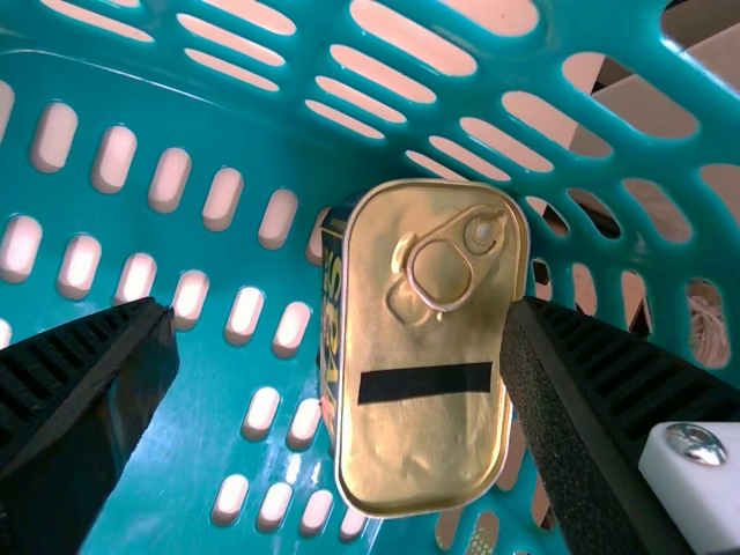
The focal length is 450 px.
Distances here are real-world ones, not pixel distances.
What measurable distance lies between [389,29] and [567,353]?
134 mm

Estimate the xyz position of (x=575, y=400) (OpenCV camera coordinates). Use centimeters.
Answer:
(3.7, 2.3, 8.0)

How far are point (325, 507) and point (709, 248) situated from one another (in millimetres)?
164

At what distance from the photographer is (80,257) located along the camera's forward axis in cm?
14.6

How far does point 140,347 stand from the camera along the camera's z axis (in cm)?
9.7

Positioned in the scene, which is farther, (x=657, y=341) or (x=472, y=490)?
(x=472, y=490)

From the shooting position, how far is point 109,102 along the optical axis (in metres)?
0.141

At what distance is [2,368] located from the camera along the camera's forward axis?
8.2 cm

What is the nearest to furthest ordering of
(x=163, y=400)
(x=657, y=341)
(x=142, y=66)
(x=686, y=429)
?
1. (x=686, y=429)
2. (x=657, y=341)
3. (x=142, y=66)
4. (x=163, y=400)

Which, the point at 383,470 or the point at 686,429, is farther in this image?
the point at 383,470

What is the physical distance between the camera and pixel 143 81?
0.469 feet

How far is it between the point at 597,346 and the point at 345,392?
66 mm

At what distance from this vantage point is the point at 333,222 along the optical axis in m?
0.140

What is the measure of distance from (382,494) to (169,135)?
0.432 ft

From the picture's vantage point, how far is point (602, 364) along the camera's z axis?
0.089 metres

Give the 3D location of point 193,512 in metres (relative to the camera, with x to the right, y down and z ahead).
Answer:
(-0.067, 0.093, 0.171)

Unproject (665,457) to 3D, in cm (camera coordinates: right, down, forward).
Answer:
(4.0, 2.6, 6.1)

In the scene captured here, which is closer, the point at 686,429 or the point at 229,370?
the point at 686,429

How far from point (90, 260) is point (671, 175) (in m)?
0.164

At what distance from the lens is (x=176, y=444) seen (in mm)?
164

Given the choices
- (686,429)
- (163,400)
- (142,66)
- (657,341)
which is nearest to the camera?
(686,429)

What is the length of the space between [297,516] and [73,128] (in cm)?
16.3

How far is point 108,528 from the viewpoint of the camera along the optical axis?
163mm
